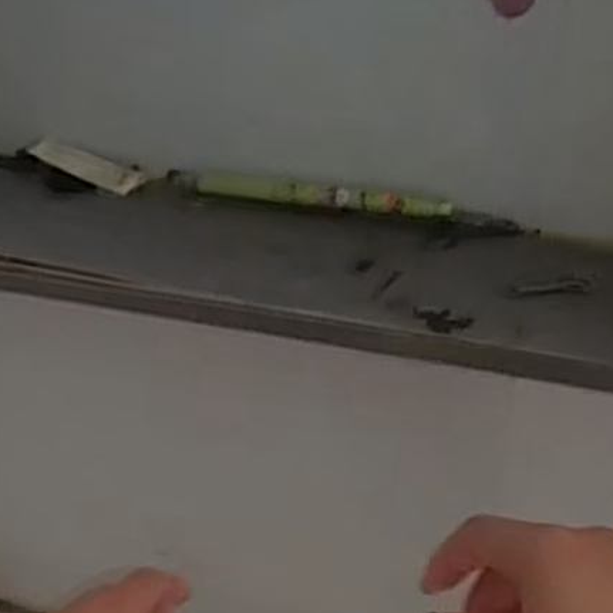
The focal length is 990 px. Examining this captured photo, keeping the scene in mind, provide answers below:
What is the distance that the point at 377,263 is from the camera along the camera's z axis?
0.443 m

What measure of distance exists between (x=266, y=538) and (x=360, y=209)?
0.276m

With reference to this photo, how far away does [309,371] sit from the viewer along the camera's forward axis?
637 millimetres

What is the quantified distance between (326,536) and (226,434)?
9.5 centimetres

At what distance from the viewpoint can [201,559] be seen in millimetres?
659

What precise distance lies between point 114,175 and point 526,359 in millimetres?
234

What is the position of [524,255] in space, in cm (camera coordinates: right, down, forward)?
(10.0, -2.3, 44.9)

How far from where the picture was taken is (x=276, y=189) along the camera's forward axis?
0.486 m

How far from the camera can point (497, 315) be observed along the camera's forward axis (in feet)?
1.330

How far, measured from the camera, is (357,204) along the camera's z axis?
1.558ft

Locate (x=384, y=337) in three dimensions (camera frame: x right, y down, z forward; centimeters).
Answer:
(3.2, 1.3, 40.2)

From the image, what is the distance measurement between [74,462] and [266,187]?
0.255 metres

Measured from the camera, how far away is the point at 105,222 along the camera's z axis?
1.570 ft

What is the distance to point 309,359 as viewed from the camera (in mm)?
636

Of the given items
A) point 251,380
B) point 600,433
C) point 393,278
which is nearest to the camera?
point 393,278

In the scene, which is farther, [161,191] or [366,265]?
[161,191]

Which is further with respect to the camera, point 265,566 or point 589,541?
point 265,566

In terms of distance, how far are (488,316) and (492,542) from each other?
0.116 metres

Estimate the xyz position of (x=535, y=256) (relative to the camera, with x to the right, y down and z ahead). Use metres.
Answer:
(0.105, -0.023, 0.448)

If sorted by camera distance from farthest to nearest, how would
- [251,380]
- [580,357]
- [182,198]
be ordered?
1. [251,380]
2. [182,198]
3. [580,357]

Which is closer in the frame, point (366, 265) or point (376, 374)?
point (366, 265)

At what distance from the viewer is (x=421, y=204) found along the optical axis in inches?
18.43

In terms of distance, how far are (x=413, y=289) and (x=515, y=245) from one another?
0.214ft
